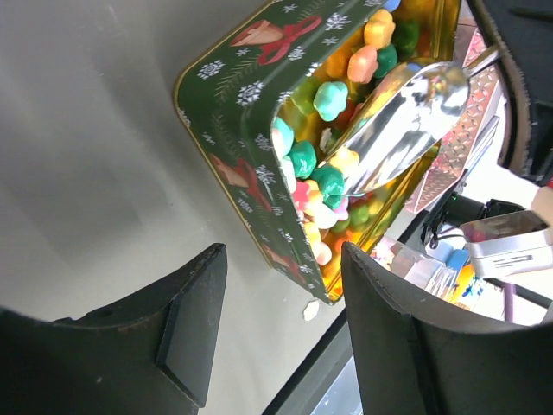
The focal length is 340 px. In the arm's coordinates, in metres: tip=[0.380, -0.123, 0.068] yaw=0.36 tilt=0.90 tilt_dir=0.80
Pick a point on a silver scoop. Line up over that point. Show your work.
Silver scoop: at (419, 101)
Where the gripper would land: (208, 211)
Offset right in the image ≈ 0.126 m
Offset up in the image ≈ 0.042 m
Image right, in the arm's axes = (cos(yaw), sin(yaw)) = (cos(0.36), sin(0.36)) = (0.936, 0.352)
Image up, in the arm's axes = (-sin(yaw), cos(yaw)) = (-0.352, 0.936)
Move = offset right × image right + offset up × image up = 0.126 × (0.936, 0.352) + 0.042 × (-0.352, 0.936) = (0.103, 0.084) m
New position = tip + move = (0.380, -0.123) + (0.103, 0.084) = (0.483, -0.039) m
Distance to move = √(0.103² + 0.084²) = 0.133 m
Lined up already (within 0.02 m)? 0.133 ≥ 0.02, so no
